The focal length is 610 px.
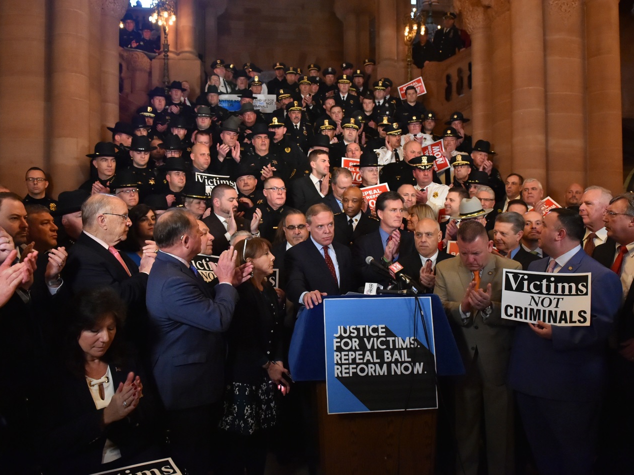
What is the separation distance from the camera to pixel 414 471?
4013mm

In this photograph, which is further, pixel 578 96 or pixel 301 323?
pixel 578 96

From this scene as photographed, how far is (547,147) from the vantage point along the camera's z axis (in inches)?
429

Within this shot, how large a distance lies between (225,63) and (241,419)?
20.1 metres

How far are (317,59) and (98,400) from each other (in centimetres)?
2169

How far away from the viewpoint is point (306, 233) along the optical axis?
6.17m

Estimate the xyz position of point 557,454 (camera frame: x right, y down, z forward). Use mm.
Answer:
(1647, 1488, 4176)

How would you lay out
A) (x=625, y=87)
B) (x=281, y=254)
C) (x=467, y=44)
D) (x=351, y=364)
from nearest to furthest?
(x=351, y=364), (x=281, y=254), (x=625, y=87), (x=467, y=44)

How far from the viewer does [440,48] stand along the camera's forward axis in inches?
699

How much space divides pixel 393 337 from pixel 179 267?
148 cm

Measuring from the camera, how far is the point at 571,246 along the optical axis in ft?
14.0

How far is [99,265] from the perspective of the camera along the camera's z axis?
172 inches

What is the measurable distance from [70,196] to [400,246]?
3272mm

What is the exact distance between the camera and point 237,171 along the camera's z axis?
8.57 meters

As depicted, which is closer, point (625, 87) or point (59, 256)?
point (59, 256)

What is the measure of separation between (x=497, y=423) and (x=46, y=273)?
344 centimetres

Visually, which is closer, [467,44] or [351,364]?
[351,364]

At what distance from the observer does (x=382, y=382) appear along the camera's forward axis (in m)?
3.97

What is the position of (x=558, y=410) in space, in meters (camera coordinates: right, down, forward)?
(1.64, 1.18, 4.13)

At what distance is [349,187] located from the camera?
7256 millimetres

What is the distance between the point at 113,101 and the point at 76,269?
9284 mm

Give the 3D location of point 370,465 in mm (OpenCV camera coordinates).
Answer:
(350, 1485, 3979)

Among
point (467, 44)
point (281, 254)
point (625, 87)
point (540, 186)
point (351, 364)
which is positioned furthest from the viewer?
point (467, 44)
